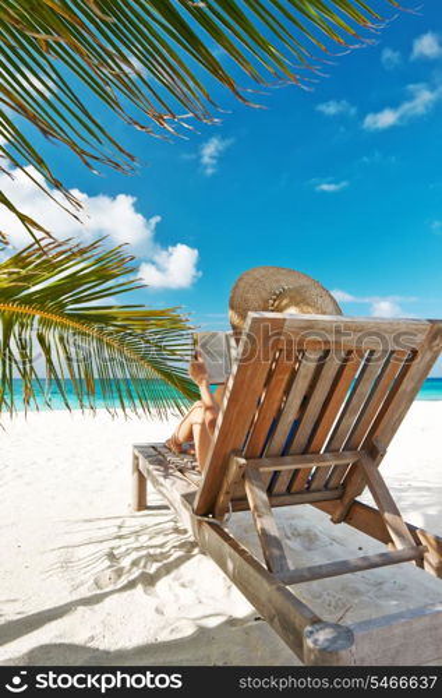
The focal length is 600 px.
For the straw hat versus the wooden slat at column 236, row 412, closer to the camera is the wooden slat.
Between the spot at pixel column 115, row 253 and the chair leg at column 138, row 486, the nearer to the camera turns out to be the spot at pixel column 115, row 253.
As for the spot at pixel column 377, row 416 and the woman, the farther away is the woman.
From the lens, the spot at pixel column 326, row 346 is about one hundred sixty-nine centimetres away.
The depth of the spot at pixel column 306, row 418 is one hundred eighty-two centimetres.
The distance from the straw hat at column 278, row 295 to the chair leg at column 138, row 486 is one hundred eight centimetres.
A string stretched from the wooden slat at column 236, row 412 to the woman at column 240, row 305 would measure ninety-three centimetres.
